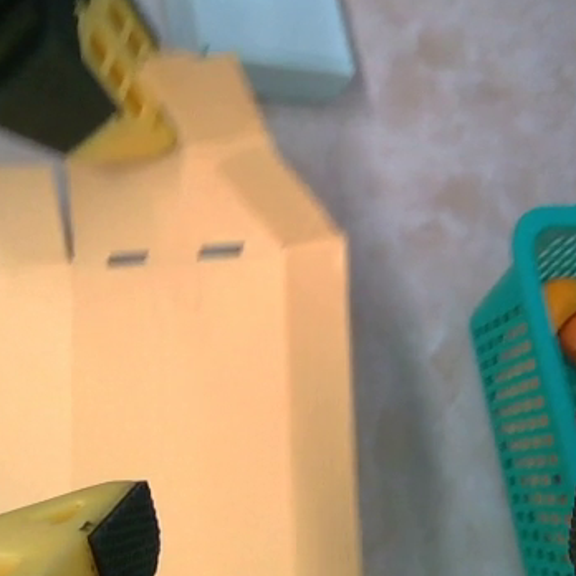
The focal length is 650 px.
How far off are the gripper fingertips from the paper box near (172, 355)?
It measures 0.196 m.
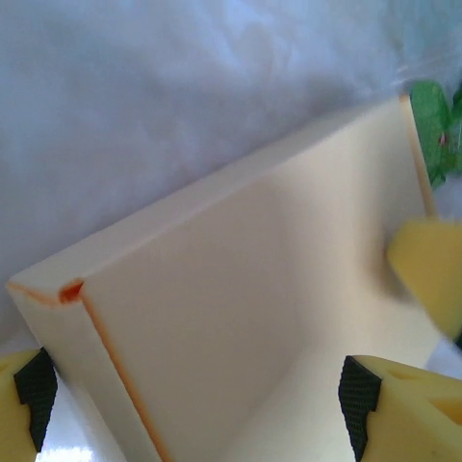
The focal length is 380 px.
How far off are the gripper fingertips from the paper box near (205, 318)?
It measures 0.014 m.
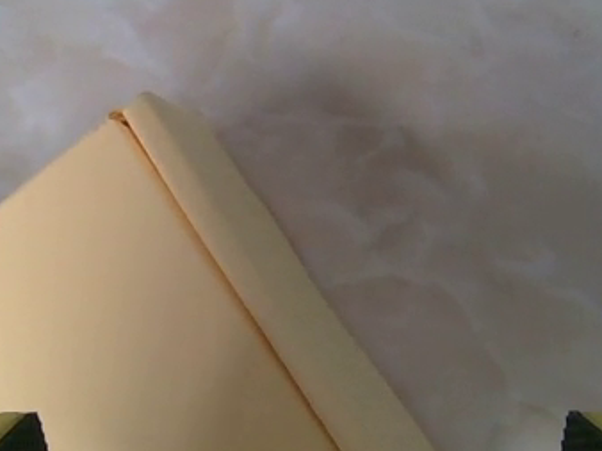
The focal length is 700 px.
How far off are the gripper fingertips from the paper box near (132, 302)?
It measures 0.043 m.
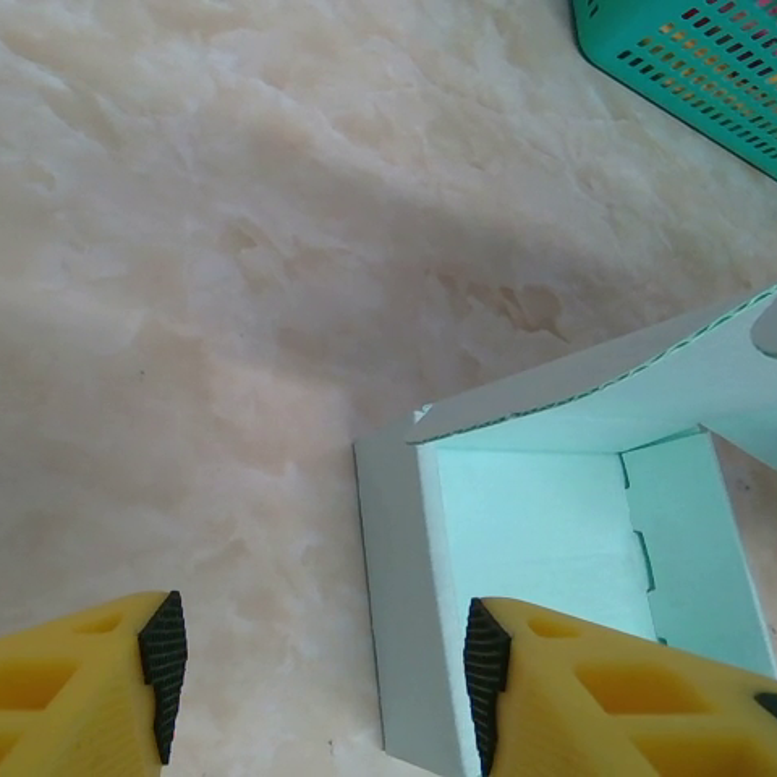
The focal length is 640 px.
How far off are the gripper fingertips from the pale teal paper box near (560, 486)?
It measures 0.203 m.
